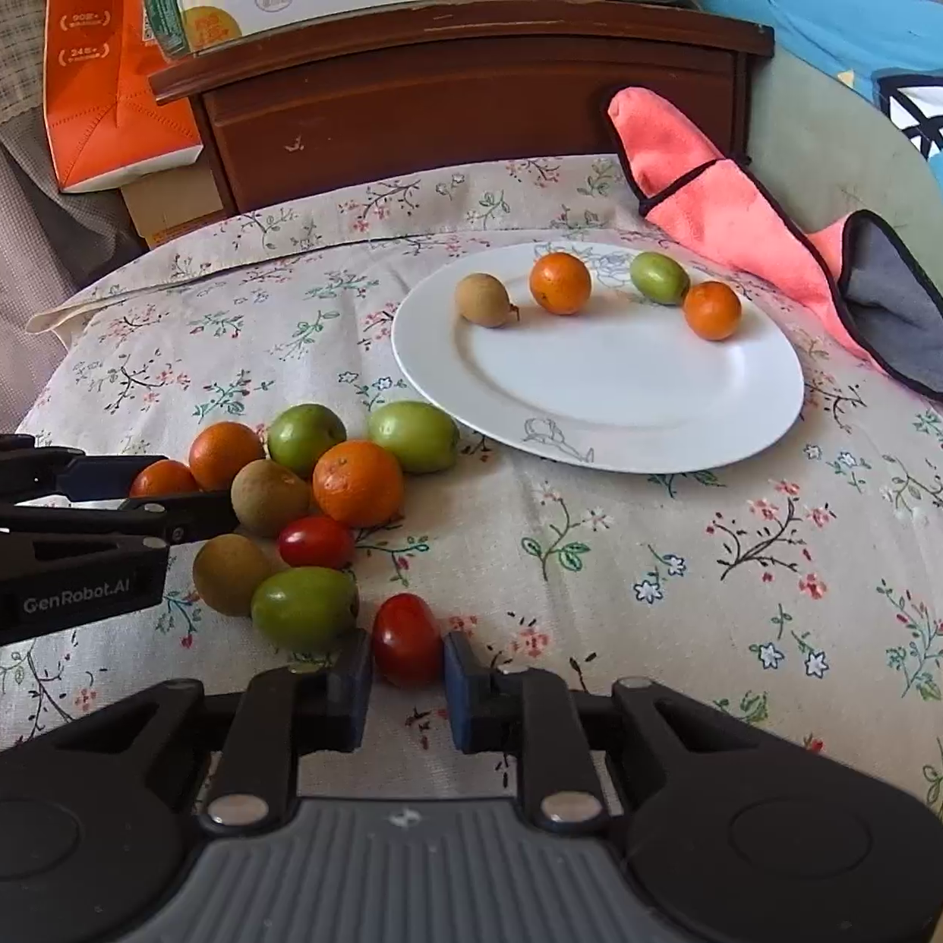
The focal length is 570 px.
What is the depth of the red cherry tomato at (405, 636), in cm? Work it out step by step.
Actual size ≈ 2.6 cm
Endpoints: (399, 593), (413, 688)
Size in pixels = sqrt((413 - 399)^2 + (688 - 593)^2) = 96 px
Distance = focal length * actual size / size in pixels = 570 * 2.6 / 96 = 15.4 cm
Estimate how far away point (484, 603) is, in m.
0.181
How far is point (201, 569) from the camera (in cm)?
18.6
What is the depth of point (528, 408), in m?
0.225
